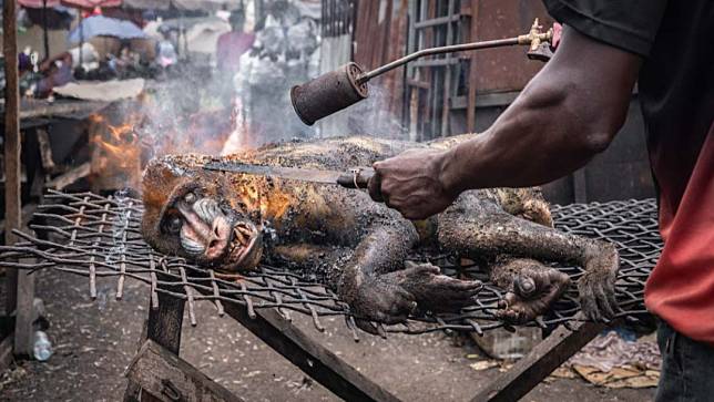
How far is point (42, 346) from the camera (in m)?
5.562
